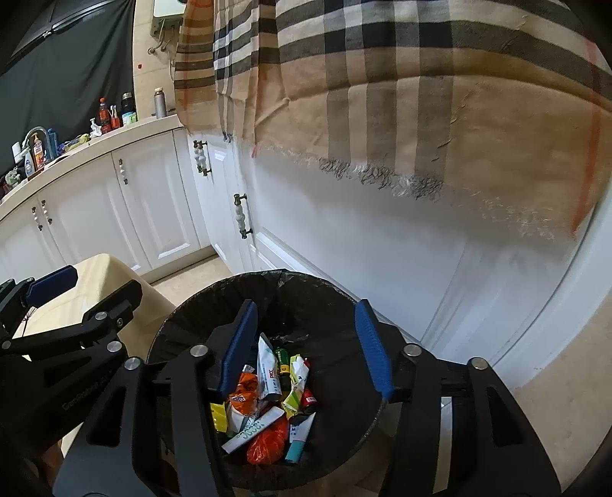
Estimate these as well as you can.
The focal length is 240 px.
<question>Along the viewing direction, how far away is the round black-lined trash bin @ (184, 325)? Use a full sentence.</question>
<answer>In camera coordinates, the round black-lined trash bin @ (184, 325) has a depth of 0.268 metres.</answer>
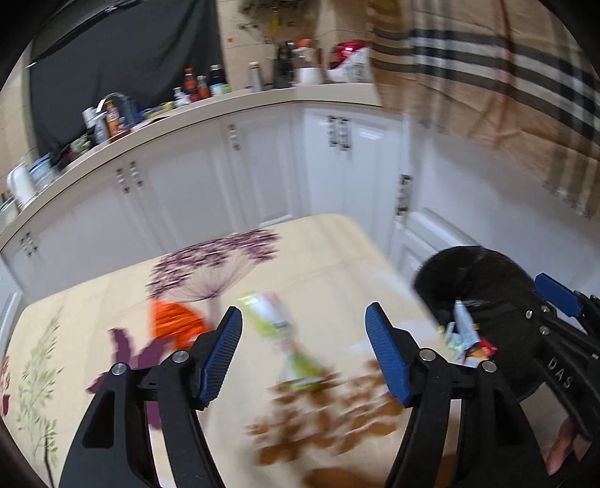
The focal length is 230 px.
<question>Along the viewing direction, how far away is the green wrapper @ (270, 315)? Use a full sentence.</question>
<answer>In camera coordinates, the green wrapper @ (270, 315) has a depth of 0.172 metres.</answer>
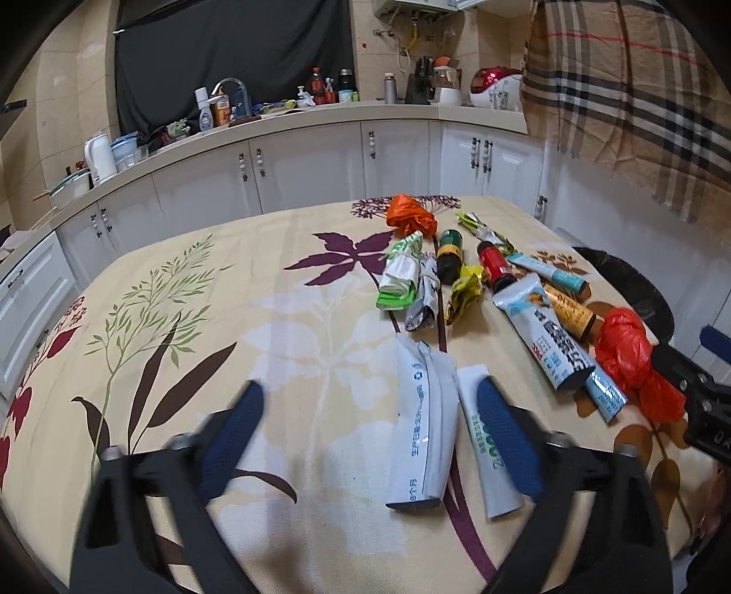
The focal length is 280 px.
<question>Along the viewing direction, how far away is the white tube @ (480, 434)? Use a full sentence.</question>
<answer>In camera coordinates, the white tube @ (480, 434) has a depth of 0.124 metres.</answer>
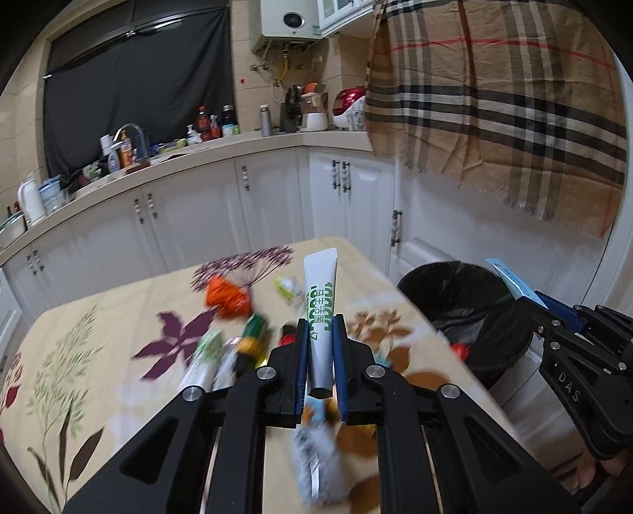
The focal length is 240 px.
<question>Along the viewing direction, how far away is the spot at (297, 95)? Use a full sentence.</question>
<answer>In camera coordinates, the spot at (297, 95) has a depth of 1.183 metres.</answer>
